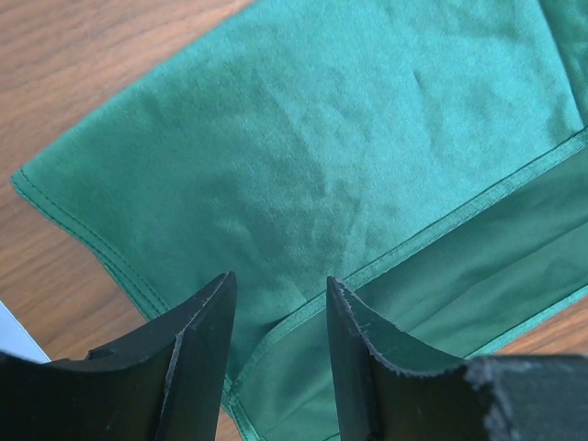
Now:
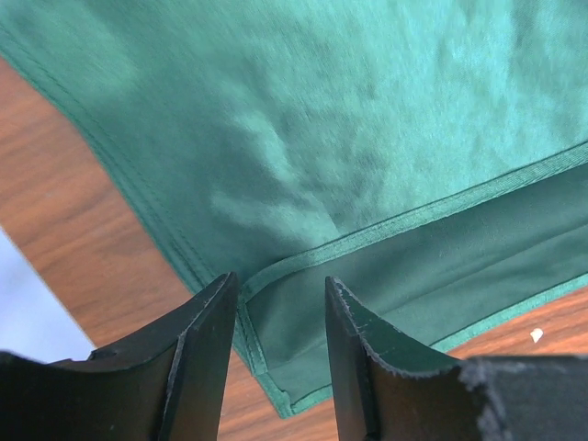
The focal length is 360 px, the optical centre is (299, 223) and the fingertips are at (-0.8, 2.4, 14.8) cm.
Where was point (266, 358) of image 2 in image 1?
[258, 431]
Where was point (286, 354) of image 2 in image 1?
[275, 419]
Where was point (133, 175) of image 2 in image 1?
[136, 277]
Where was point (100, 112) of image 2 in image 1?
[104, 232]
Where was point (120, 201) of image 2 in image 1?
[127, 299]
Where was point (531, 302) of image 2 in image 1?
[490, 347]
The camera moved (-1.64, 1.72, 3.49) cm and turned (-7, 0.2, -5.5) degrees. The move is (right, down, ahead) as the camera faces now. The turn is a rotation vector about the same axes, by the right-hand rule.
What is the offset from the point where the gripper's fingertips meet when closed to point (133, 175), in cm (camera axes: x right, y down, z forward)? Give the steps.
In image 1: (136, 277)
Lens distortion: small
With the camera's turn undone = (136, 277) rotated by (7, -0.2, 5.5) degrees = (134, 217)
Shift in y = 217 - 175 = 42 px
Pixels from centre = 217 - 223 = -6 px
Depth = (focal length × move down - pixels from centre × move ahead) / shift = (360 × 1.72 - (-6) × 3.49) / 42 = (619.2 - (-20.94)) / 42 = 640.14 / 42 = 15.2 cm
Right of the camera = (x - centre x) × depth / focal length = (133 - 299) × 15.2 / 360 = -7.0 cm
Down from the camera = (y - centre y) × depth / focal length = (175 - 223) × 15.2 / 360 = -2.0 cm
From the fingertips = (right, down, depth) - fingertips = (-7.0, -2.0, 15.2) - (-0.8, 2.4, 14.8) = (-6.2, -4.4, 0.4) cm
Between the fingers? no
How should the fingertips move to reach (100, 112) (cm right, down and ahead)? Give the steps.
In image 1: (104, 232)
Lens distortion: small
With the camera's turn undone = (104, 232) rotated by (7, -0.2, 5.5) degrees = (103, 169)
Shift in y = 169 - 112 = 57 px
Pixels from centre = 169 - 223 = -54 px
Depth = (focal length × move down - pixels from centre × move ahead) / shift = (360 × 1.72 - (-54) × 3.49) / 57 = (619.2 - (-188.46)) / 57 = 807.66 / 57 = 14.2 cm
Right of the camera ≈ -8.0 cm
Down from the camera ≈ -4.4 cm
From the fingertips = (right, down, depth) - fingertips = (-8.0, -4.4, 14.2) - (-0.8, 2.4, 14.8) = (-7.2, -6.8, -0.6) cm
Between the fingers? no
